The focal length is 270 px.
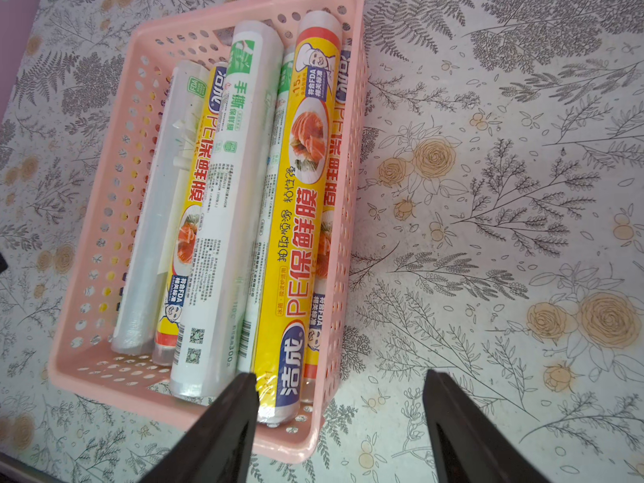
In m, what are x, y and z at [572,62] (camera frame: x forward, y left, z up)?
(0.234, -0.233, 0.155)

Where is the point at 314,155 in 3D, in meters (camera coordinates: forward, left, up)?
(0.221, 0.005, 0.065)

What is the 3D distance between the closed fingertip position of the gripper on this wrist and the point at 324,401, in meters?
0.114

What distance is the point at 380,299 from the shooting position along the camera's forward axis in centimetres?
24.9

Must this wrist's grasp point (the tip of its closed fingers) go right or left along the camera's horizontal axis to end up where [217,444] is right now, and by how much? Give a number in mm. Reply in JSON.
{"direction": "left", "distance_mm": 33}

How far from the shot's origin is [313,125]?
22.2 centimetres

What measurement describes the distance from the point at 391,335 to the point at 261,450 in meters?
0.128

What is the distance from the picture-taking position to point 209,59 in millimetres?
316

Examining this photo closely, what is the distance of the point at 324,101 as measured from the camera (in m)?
0.227

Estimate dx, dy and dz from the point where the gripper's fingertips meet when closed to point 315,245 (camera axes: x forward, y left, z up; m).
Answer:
(0.129, 0.011, 0.047)

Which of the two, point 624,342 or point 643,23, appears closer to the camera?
point 624,342

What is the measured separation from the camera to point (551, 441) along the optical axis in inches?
7.64

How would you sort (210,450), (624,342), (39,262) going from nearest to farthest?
(210,450)
(624,342)
(39,262)

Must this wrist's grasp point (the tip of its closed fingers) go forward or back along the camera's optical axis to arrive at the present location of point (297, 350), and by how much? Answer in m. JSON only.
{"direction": "forward", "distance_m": 0.112}

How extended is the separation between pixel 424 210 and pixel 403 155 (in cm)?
5.7

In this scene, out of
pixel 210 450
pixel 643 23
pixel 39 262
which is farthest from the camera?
pixel 39 262

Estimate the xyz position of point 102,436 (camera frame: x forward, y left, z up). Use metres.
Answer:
(0.317, 0.240, -0.200)

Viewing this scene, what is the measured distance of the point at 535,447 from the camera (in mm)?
197

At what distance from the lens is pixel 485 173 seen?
9.43 inches

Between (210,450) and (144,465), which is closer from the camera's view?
(210,450)

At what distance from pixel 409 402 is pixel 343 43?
1.031ft

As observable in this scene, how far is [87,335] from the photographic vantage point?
0.279m

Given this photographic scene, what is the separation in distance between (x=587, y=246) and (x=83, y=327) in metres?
0.457

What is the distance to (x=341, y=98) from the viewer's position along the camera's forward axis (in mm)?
252

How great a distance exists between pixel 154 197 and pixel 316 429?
0.266 metres

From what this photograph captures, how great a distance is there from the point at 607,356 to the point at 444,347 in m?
0.116

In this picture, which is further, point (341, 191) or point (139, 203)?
point (139, 203)
